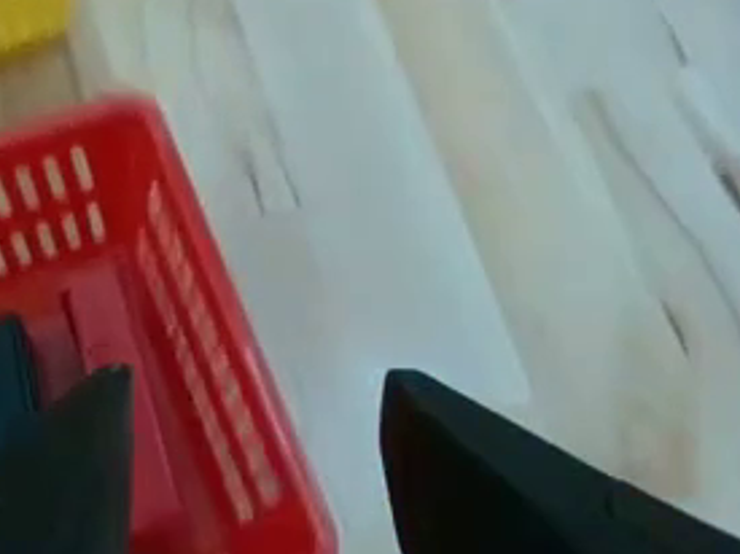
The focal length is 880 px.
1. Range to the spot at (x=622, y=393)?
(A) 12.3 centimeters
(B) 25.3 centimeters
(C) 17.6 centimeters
(B) 25.3 centimeters
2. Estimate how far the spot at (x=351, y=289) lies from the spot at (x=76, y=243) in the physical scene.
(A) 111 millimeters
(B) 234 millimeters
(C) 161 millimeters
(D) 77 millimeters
(D) 77 millimeters
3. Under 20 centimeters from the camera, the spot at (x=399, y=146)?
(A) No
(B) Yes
(A) No
